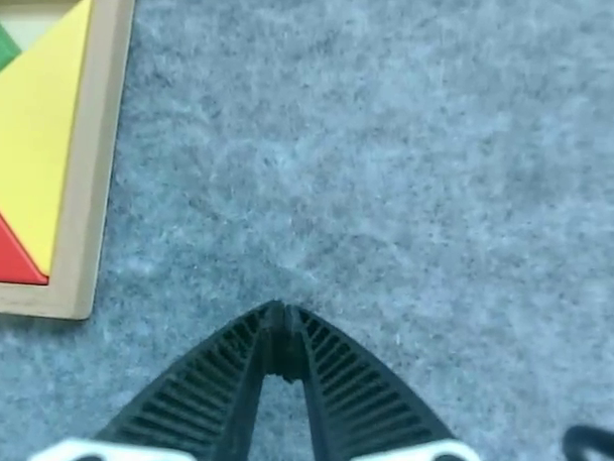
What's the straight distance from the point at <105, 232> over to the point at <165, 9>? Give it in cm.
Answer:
7.9
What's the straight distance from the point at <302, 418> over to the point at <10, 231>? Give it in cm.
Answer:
10.6
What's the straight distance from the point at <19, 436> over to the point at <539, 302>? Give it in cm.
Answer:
16.2
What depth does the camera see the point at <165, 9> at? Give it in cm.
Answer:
15.8
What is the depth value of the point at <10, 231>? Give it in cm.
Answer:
14.3
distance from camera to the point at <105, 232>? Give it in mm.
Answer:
149
